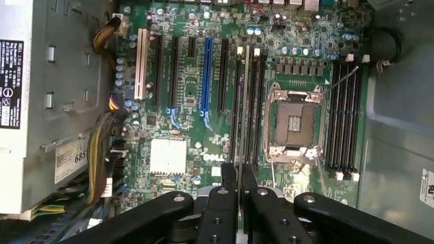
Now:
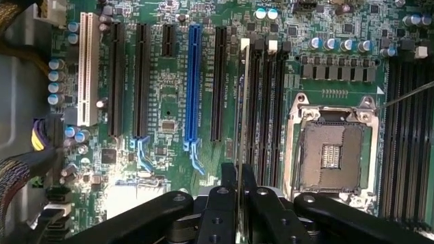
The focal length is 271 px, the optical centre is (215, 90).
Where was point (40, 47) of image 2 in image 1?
[111, 49]
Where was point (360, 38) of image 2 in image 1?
[314, 47]
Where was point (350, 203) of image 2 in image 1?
[306, 154]
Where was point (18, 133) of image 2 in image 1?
[99, 102]
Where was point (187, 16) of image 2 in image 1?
[203, 31]
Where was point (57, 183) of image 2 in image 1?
[119, 135]
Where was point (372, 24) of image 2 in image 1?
[322, 39]
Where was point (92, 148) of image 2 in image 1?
[141, 114]
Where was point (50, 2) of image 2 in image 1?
[122, 22]
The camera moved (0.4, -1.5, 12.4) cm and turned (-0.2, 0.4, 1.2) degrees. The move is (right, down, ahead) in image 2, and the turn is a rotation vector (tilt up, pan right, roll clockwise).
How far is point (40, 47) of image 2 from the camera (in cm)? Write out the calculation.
Same point in image 1: (111, 49)
Lens distortion: small
Corrected for the turn = (111, 49) rotated by (0.2, -0.4, -1.2) degrees = (108, 50)
Shift in x = 108 − 40 = 68 px
Pixels from centre = 108 − 215 = -107 px
Depth = (focal length × move right − pixels from centre × move ahead) ÷ shift = (271 × 0.4 − (-107) × 12.4) ÷ 68 = (108.4 − (-1326.8)) ÷ 68 = 1435.2 ÷ 68 = 21.1 cm
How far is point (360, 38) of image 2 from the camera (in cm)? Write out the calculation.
Same point in image 1: (314, 47)
Lens distortion: small
Corrected for the turn = (314, 47) rotated by (0.2, -0.4, -1.2) degrees = (311, 44)
Shift in x = 311 − 360 = -49 px
Pixels from centre = 311 − 215 = 96 px
Depth = (focal length × move right − pixels from centre × move ahead) ÷ shift = (271 × 0.4 − 96 × 12.4) ÷ (-49) = (108.4 − 1190.4) ÷ (-49) = -1082 ÷ (-49) = 22.1 cm
